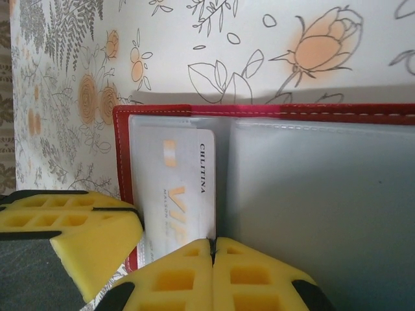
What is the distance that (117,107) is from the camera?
0.141 meters

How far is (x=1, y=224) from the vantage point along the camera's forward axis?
0.358 ft

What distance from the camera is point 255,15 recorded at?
0.290 feet

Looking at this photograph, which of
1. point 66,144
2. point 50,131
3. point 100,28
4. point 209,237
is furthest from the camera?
point 50,131

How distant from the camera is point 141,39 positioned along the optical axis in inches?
5.54

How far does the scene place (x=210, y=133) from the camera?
8.9cm

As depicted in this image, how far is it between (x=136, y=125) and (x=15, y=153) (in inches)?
18.15

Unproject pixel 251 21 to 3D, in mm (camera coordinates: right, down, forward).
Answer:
(15, -48, 90)

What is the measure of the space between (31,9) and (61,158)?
7.87 inches

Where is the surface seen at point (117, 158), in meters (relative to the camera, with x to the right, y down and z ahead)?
(-0.053, 0.002, 0.147)

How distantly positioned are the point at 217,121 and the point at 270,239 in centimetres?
4.5

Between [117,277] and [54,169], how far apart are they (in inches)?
6.47

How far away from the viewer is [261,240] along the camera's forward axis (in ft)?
0.287

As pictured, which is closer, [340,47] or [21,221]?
[340,47]

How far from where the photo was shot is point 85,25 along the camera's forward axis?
196 mm

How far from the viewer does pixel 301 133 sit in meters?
0.073

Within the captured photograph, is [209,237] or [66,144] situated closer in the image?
[209,237]
